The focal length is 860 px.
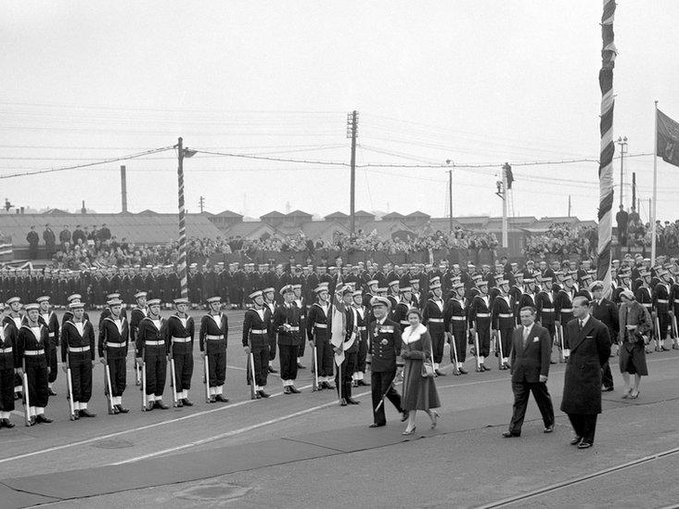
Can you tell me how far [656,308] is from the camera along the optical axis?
2226 cm

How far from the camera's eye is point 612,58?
553 inches

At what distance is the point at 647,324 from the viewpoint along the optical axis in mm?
14604

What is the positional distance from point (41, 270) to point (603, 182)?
34394mm

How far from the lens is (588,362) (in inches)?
441

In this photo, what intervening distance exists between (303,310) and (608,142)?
10.1m

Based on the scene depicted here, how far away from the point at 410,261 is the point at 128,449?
23912 mm

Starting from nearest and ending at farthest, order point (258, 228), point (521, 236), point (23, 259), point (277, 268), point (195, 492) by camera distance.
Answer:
point (195, 492) → point (277, 268) → point (521, 236) → point (23, 259) → point (258, 228)

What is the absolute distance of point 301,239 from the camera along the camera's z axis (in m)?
40.0

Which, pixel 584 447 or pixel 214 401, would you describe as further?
pixel 214 401

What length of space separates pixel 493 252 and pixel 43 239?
3060 cm

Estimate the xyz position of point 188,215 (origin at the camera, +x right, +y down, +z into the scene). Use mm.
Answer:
(-11367, -2943, 65508)

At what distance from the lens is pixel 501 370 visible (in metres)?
19.5

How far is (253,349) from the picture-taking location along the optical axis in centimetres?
1707

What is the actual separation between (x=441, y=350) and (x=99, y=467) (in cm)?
1008

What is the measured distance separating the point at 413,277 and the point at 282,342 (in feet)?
37.2

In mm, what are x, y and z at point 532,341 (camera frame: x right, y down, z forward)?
(2692, 1215, 11819)

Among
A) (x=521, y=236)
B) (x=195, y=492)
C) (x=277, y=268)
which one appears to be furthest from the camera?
(x=521, y=236)

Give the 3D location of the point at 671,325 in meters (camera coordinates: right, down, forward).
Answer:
(9.07, 1.96, 23.04)

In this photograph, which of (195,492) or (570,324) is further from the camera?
(570,324)

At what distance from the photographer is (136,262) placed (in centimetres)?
4265

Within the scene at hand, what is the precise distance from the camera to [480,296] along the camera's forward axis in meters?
20.0

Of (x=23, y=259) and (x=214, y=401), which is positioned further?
(x=23, y=259)
